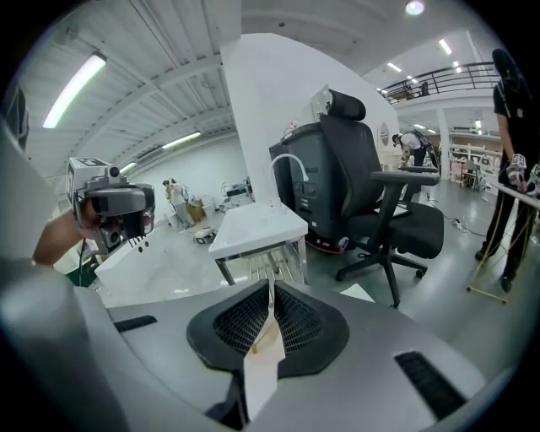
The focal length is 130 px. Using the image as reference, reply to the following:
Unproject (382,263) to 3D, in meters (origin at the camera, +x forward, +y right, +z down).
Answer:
(0.636, 0.719, 0.301)

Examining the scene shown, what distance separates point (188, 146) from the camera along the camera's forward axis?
3.371 metres

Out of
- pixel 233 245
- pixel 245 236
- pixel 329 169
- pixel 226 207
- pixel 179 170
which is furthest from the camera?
pixel 179 170

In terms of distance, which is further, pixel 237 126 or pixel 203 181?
pixel 203 181

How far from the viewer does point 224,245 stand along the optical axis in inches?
21.72

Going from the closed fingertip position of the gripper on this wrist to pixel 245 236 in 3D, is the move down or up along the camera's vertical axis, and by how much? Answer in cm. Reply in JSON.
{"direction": "down", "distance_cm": 4.2}

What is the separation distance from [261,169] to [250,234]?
833 millimetres

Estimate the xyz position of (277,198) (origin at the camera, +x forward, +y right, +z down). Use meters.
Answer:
(0.767, 0.039, -0.111)

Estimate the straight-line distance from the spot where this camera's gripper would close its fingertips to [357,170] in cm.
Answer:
72.7

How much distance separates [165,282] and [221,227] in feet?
5.360

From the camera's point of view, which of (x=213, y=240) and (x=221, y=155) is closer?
(x=213, y=240)

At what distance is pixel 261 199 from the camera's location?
53.68 inches

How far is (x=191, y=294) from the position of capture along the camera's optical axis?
121.7cm

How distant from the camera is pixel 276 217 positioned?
764 millimetres

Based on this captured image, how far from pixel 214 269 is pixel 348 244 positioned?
5.351 ft

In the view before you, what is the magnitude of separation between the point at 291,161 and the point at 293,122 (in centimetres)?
34.9

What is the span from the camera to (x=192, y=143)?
339.0 centimetres

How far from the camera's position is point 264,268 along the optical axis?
4.088 ft

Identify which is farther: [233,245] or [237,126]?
[237,126]

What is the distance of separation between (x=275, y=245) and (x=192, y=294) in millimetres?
1360

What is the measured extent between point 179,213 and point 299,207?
363.8 cm

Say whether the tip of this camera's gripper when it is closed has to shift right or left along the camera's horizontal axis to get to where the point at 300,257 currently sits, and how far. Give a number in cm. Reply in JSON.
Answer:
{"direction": "right", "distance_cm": 16.9}

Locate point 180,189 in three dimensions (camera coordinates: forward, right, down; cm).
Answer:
(323.7, -262.6, -80.4)

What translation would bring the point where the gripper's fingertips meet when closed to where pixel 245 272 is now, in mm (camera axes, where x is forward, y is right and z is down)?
(1303, -294, 607)

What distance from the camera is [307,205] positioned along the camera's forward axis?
109.1 centimetres

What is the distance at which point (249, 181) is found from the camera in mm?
2760

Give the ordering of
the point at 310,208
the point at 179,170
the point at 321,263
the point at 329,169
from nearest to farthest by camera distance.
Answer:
the point at 329,169 < the point at 321,263 < the point at 310,208 < the point at 179,170
